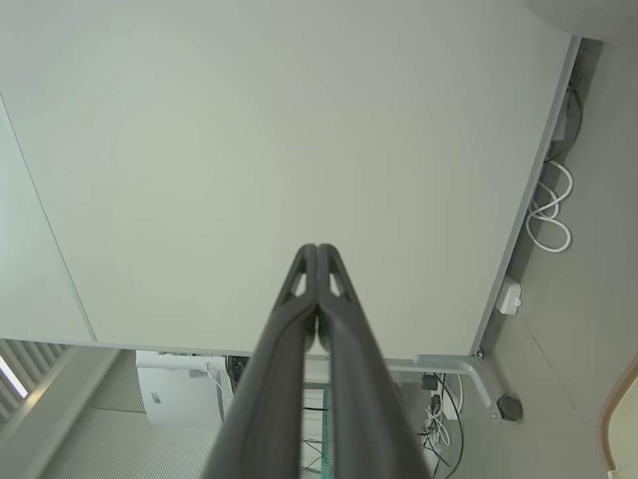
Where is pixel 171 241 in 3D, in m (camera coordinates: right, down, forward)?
(-0.370, 0.005, 0.812)

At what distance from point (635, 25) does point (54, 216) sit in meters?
1.062

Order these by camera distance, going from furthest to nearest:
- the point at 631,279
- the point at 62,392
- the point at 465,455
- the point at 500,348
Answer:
the point at 62,392 → the point at 465,455 → the point at 500,348 → the point at 631,279

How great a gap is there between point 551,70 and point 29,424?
367.3 cm

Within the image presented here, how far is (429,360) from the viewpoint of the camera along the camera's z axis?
38.75 inches

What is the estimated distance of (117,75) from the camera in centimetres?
62.4

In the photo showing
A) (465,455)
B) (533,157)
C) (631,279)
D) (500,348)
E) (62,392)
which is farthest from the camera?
(62,392)

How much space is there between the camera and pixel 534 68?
59.2 cm

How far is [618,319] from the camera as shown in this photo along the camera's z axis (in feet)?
1.797

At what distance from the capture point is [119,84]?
63.2cm

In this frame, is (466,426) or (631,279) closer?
(631,279)

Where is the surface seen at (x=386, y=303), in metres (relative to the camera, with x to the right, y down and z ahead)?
(0.184, 0.175, 0.889)

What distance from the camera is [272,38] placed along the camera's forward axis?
1.928ft

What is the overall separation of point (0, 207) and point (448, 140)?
1.079 m

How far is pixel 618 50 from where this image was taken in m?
0.532

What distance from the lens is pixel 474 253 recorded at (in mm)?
798

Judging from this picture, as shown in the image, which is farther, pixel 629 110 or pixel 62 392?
pixel 62 392

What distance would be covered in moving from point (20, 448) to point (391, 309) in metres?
3.097

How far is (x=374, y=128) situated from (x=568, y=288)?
21.02 inches

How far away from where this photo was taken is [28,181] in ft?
2.429

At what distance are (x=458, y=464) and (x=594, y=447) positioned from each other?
2.498 feet

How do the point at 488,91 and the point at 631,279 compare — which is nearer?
the point at 631,279

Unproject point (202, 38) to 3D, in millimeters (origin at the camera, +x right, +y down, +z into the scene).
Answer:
(-217, -374, 590)
